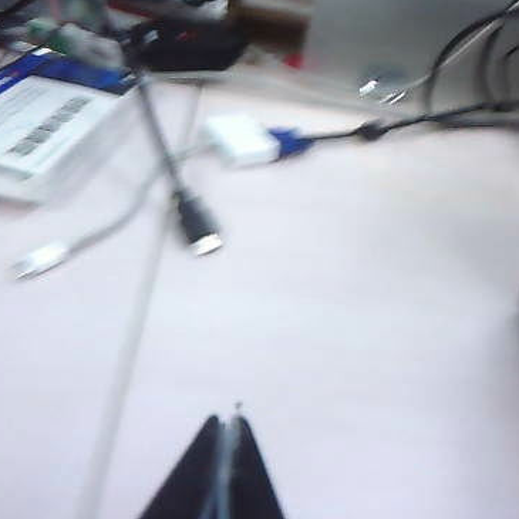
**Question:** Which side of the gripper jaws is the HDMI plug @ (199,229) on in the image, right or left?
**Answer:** left

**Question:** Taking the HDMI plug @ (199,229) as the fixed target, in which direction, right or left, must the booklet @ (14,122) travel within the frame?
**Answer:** right

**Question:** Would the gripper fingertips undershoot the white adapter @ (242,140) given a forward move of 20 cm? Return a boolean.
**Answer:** true

